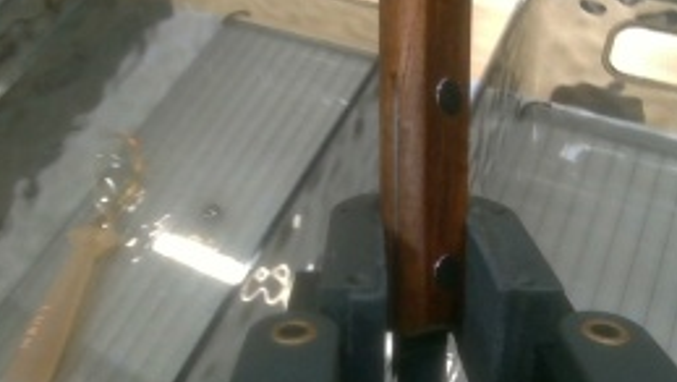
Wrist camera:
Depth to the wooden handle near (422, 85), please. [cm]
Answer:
7.8
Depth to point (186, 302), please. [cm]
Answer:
26.1
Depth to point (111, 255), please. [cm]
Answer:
28.0
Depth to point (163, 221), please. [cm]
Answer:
28.6
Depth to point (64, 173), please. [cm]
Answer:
29.0
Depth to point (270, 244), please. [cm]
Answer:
18.7
